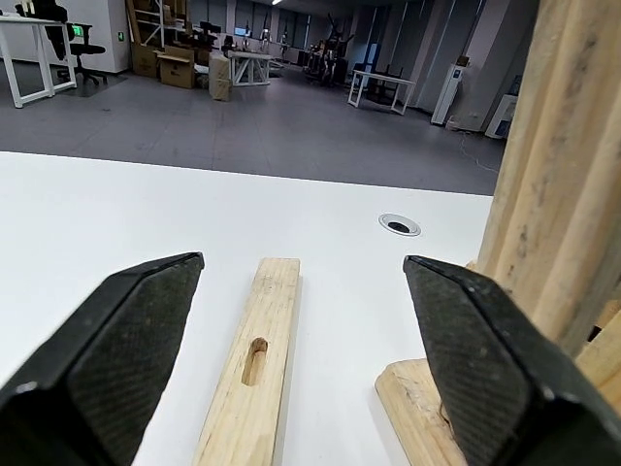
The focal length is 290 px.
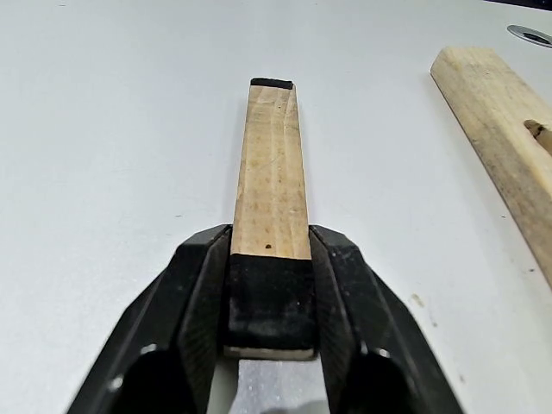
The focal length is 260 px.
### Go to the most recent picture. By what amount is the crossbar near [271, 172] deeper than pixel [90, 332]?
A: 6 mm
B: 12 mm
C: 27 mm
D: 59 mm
C

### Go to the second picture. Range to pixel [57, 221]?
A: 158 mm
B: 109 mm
B

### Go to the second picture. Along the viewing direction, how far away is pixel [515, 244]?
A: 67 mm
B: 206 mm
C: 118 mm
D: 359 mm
C

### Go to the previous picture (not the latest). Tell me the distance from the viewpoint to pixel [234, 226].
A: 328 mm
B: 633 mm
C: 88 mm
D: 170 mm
A

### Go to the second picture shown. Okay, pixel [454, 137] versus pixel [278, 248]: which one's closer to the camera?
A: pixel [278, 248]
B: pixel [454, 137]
A

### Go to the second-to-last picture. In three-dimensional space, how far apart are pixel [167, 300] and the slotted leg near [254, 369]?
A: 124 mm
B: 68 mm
A

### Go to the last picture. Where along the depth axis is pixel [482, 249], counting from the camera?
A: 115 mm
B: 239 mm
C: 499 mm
A

